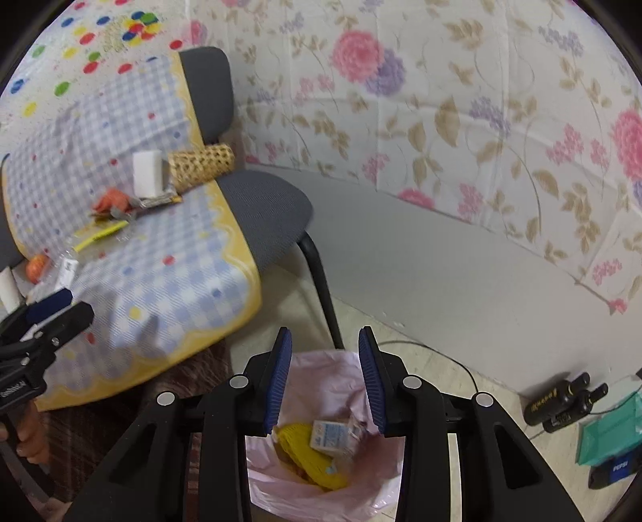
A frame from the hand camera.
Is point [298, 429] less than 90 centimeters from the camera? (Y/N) Y
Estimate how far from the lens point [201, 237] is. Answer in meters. 0.285 meters
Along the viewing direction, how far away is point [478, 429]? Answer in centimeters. 5.1 centimeters
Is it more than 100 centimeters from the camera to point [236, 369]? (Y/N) N
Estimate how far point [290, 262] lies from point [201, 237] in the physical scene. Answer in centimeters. 58.8 centimeters
